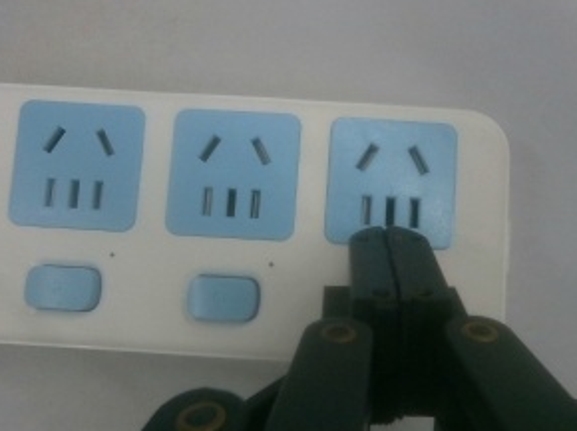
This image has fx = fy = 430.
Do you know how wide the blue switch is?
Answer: 1.2cm
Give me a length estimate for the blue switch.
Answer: 2.0cm
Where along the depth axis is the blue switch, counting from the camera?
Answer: 11.1cm
